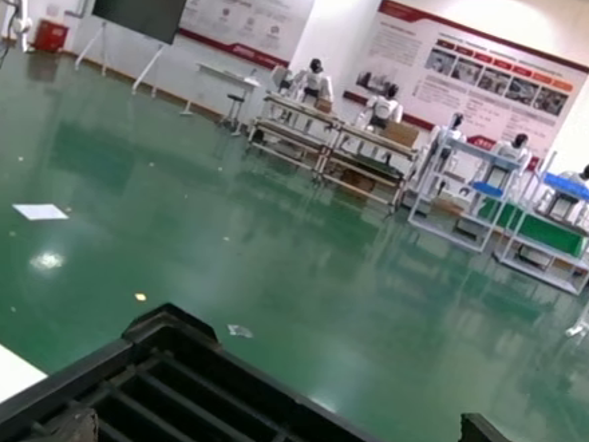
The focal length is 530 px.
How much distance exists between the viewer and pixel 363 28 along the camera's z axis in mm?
6905

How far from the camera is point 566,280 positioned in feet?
20.694

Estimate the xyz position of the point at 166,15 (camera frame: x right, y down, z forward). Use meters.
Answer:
(-1.663, -2.680, 6.616)

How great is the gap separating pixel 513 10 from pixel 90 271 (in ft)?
20.685

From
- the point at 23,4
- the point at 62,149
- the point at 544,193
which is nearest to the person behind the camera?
the point at 23,4

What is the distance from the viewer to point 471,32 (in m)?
6.728

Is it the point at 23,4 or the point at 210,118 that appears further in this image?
the point at 210,118

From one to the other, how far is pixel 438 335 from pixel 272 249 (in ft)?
3.905

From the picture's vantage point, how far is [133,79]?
23.339 feet

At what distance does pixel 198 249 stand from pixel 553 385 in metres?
2.321

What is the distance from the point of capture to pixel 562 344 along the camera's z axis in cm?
420.3

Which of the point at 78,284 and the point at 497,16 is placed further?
the point at 497,16

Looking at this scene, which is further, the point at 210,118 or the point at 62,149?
the point at 210,118

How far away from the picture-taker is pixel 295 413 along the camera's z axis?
1.615 feet

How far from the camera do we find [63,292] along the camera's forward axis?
2.144 meters

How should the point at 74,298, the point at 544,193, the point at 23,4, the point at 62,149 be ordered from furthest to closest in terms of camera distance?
the point at 544,193, the point at 62,149, the point at 23,4, the point at 74,298

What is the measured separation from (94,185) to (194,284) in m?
1.236

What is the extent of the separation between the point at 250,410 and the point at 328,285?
2.922 m

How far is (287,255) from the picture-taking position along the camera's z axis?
3635mm

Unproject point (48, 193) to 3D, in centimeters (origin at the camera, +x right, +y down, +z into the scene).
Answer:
(-146.6, -16.3, 300.6)

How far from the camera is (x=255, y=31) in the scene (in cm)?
691.2

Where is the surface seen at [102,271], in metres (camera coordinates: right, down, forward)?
(-0.917, 0.240, 2.443)

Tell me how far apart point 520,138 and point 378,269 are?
3567mm
